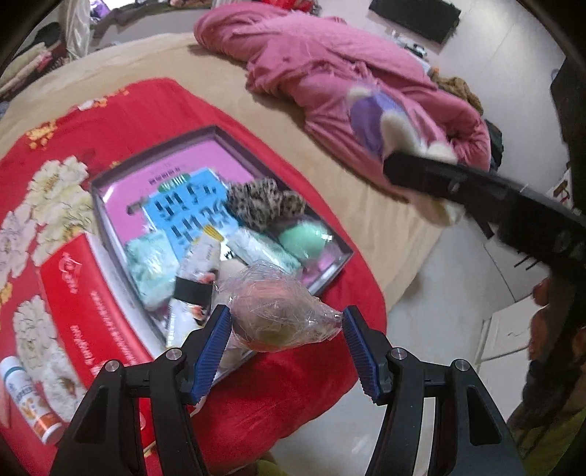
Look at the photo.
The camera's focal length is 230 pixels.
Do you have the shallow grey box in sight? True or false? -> true
